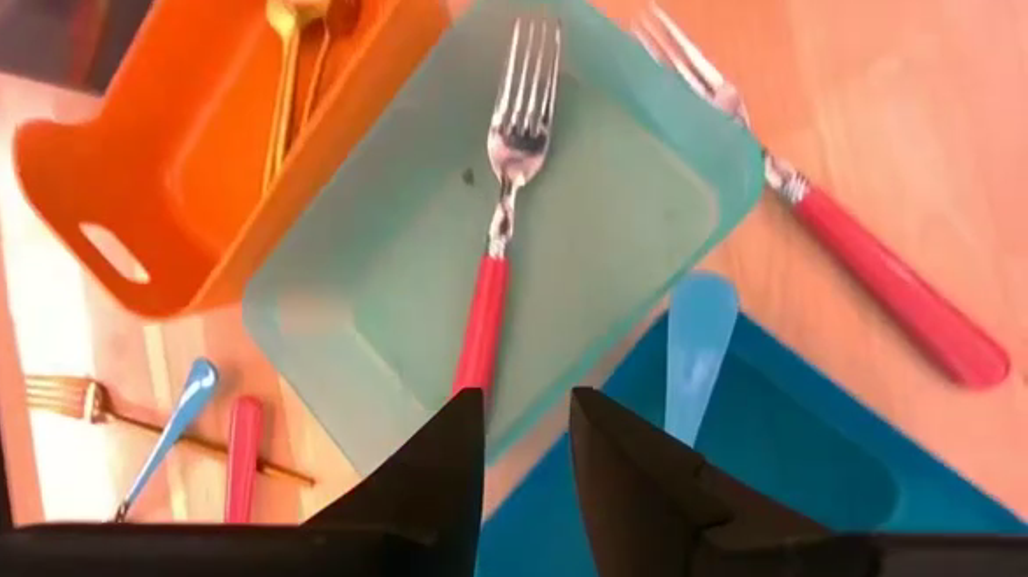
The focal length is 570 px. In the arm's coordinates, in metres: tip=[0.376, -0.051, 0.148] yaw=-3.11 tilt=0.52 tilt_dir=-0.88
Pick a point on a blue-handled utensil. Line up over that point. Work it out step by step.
Blue-handled utensil: at (695, 348)
Where the gripper would land: (610, 371)
Offset right in the image ≈ 0.033 m
Offset up in the image ≈ 0.011 m
Image right, in the arm's axes = (cos(yaw), sin(yaw)) = (cos(-3.11), sin(-3.11)) = (-1.000, -0.032)
Image up, in the arm's axes = (-sin(yaw), cos(yaw)) = (0.032, -1.000)
Move = offset right · image right + offset up · image up = 0.033 · (-1.000, -0.032) + 0.011 · (0.032, -1.000) = (-0.033, -0.012) m
Goal = tip + move = (0.376, -0.051) + (-0.033, -0.012) = (0.343, -0.063) m
Distance to move = √((-0.033)² + (-0.012)²) = 0.035 m
Lined up before the move (within 0.02 m)? 0.035 ≥ 0.02, so no
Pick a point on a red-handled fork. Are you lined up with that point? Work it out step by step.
Red-handled fork: at (500, 253)
Where the gripper would land: (610, 371)
Offset right in the image ≈ -0.045 m
Offset up in the image ≈ 0.052 m
Image right, in the arm's axes = (cos(yaw), sin(yaw)) = (cos(-3.11), sin(-3.11)) = (-1.000, -0.032)
Image up, in the arm's axes = (-sin(yaw), cos(yaw)) = (0.032, -1.000)
Move = offset right · image right + offset up · image up = -0.045 · (-1.000, -0.032) + 0.052 · (0.032, -1.000) = (0.047, -0.051) m
Goal = tip + move = (0.376, -0.051) + (0.047, -0.051) = (0.423, -0.102) m
Distance to move = √(0.047² + (-0.051)²) = 0.069 m
Lined up (within 0.02 m)? 0.069 ≥ 0.02, so no
